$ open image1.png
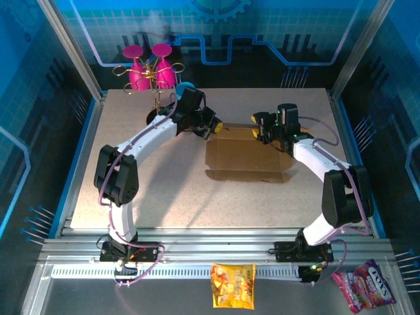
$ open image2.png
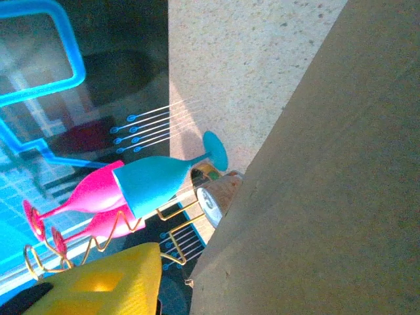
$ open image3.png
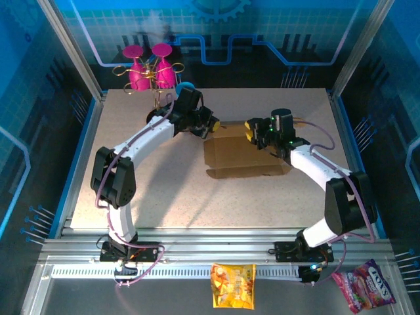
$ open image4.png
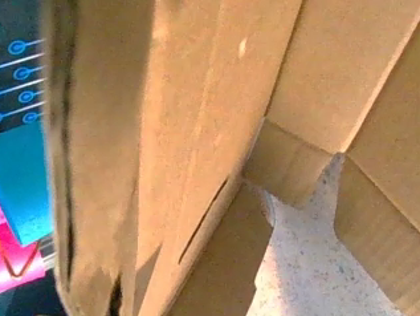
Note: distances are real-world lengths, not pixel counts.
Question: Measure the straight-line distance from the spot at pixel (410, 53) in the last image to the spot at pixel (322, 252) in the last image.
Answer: It comes to 0.159 meters.

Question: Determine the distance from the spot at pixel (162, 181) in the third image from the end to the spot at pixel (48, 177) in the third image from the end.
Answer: Around 0.301 meters, point to point.

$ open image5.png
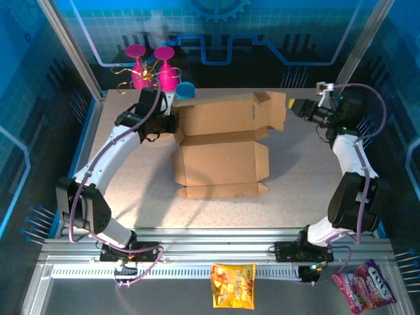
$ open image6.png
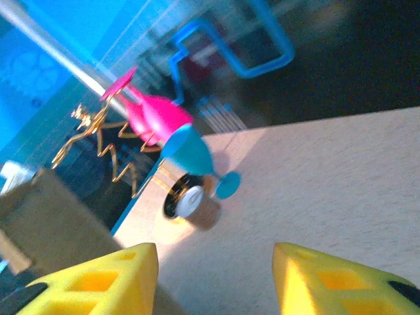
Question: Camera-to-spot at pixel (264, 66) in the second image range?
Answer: 0.263 meters.

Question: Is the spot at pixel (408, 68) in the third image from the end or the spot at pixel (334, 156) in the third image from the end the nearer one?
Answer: Closer: the spot at pixel (408, 68) in the third image from the end

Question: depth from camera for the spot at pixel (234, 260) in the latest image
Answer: I'd estimate 0.447 meters.

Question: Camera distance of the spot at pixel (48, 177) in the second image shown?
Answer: Close to 0.526 meters.

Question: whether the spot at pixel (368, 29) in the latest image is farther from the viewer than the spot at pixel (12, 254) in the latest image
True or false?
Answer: true

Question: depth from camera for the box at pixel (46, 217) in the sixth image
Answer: Depth: 0.163 meters.

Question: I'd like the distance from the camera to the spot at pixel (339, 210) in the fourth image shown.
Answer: Estimated at 0.315 meters.

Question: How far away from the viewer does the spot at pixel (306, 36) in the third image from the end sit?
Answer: It's about 0.263 meters away.

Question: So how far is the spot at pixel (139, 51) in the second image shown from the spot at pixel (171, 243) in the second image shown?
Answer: Around 0.616 meters.

